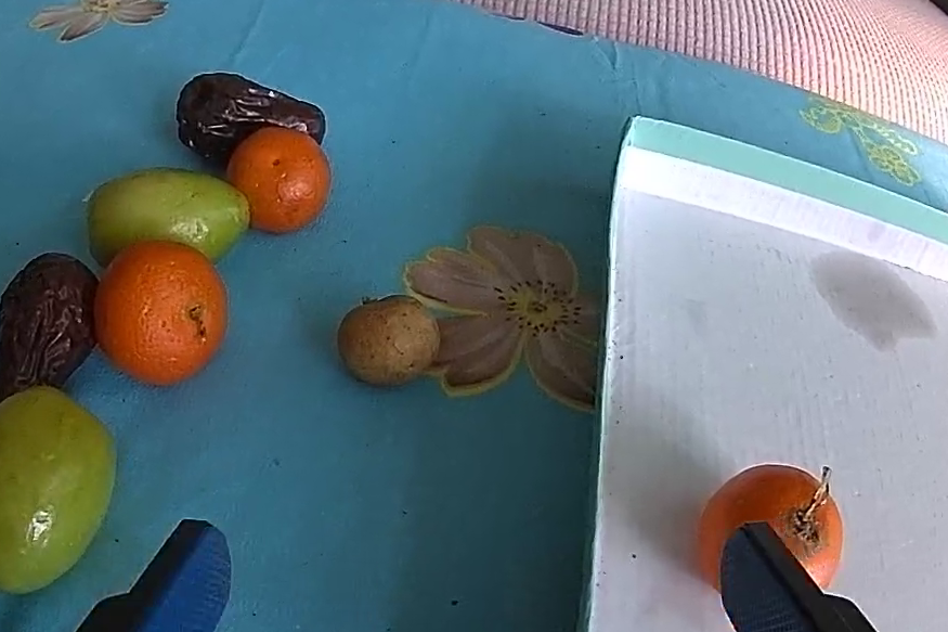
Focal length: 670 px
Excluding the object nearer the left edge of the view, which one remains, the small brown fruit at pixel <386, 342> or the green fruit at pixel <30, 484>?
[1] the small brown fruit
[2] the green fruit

1

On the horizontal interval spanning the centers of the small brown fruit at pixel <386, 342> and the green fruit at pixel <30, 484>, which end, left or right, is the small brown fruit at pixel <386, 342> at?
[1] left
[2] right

2

